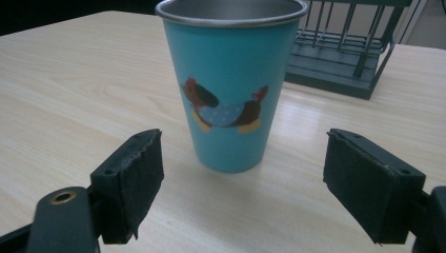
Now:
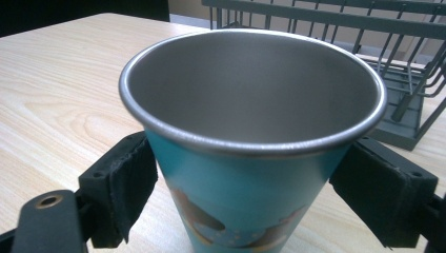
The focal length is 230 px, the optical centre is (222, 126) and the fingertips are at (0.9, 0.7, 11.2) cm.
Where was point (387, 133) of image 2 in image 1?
[351, 87]
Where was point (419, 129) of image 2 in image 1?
[372, 81]
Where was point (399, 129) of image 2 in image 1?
[359, 83]
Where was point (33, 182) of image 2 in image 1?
[70, 127]
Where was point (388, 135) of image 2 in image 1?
[351, 89]
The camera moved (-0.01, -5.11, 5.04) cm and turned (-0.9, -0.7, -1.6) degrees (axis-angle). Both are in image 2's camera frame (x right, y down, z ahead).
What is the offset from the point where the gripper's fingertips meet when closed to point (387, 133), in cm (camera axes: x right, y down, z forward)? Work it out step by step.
Same point in image 1: (351, 87)
Lens distortion: small
With the camera's turn undone = (351, 87) rotated by (0.9, 0.7, 1.6) degrees = (356, 87)
Shift in y = 87 − 133 = -46 px
Pixels from centre = 87 − 126 = -39 px
Depth = (focal length × move down − pixels from centre × move ahead) ÷ shift = (230 × (-5.11) − (-39) × 5.04) ÷ (-46) = (-1175.3 − (-196.56)) ÷ (-46) = -978.74 ÷ (-46) = 21.3 cm
Right of the camera ≈ 15.5 cm
Down from the camera ≈ 0.7 cm
From the fingertips = (right, down, depth) − fingertips = (15.5, 0.7, 21.3) − (0.9, 0.7, 11.2) = (14.6, 0.0, 10.1) cm
Is that point where the fingertips would close? no
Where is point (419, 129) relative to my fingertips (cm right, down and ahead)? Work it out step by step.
Same point in image 1: (372, 81)
Lens distortion: small
With the camera's turn undone = (372, 81) rotated by (0.9, 0.7, 1.6) degrees = (378, 81)
Shift in y = 81 − 129 = -48 px
Pixels from centre = 81 − 126 = -45 px
Depth = (focal length × move down − pixels from centre × move ahead) ÷ shift = (230 × (-5.11) − (-45) × 5.04) ÷ (-48) = (-1175.3 − (-226.8)) ÷ (-48) = -948.5 ÷ (-48) = 19.8 cm
Right of the camera ≈ 17.1 cm
Down from the camera ≈ 0.3 cm
From the fingertips = (right, down, depth) − fingertips = (17.1, 0.3, 19.8) − (0.9, 0.7, 11.2) = (16.2, -0.4, 8.6) cm
Is that point where the fingertips would close? no
